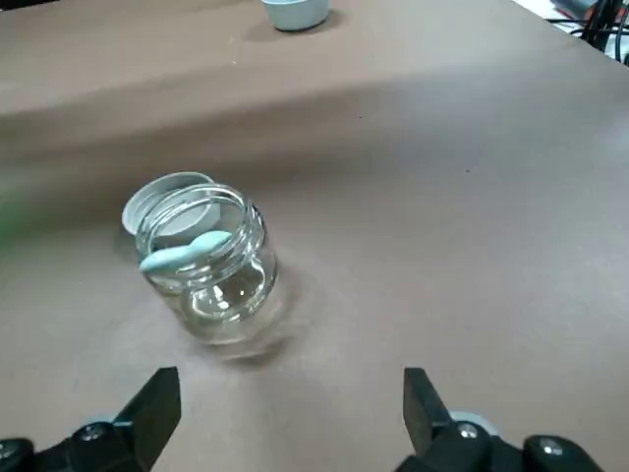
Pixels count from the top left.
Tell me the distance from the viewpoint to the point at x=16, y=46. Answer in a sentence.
Looking through the camera, the point at x=16, y=46 is about 79.9 cm away.
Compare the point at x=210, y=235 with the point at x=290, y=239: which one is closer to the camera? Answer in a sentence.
Checking the point at x=210, y=235 against the point at x=290, y=239, the one with less depth is the point at x=210, y=235.
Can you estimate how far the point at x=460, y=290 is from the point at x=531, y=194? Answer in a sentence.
Measured point to point, the point at x=531, y=194 and the point at x=460, y=290 are 11.5 cm apart.
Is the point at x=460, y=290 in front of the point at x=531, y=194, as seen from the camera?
yes
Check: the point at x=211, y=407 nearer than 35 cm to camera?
yes
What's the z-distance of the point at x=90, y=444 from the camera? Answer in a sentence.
The point at x=90, y=444 lies at roughly 9.1 cm from the camera.
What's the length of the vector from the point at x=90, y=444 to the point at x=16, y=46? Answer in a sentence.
The point at x=16, y=46 lies at a distance from the point at x=90, y=444 of about 101.9 cm.
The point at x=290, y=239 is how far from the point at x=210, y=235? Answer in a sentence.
Going straight from the point at x=210, y=235 to the point at x=290, y=239 covers 8.2 cm.
